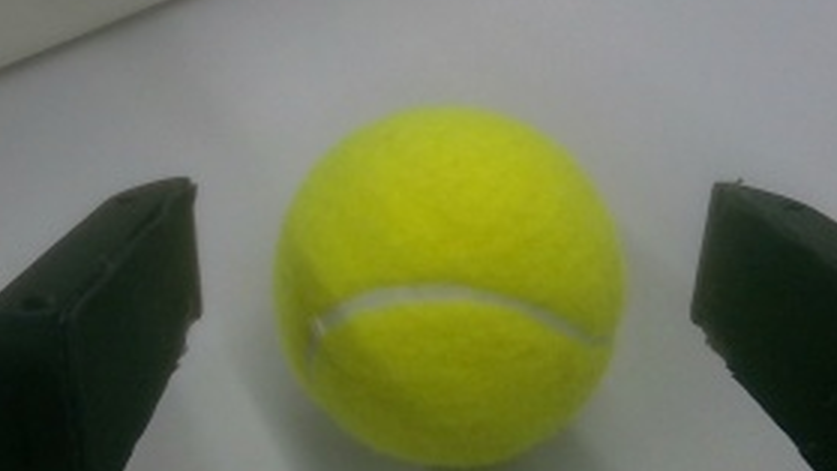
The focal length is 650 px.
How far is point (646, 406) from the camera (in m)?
0.144
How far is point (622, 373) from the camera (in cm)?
14.9
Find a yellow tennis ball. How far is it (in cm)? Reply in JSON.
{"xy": [451, 280], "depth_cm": 9.9}
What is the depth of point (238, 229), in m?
0.180
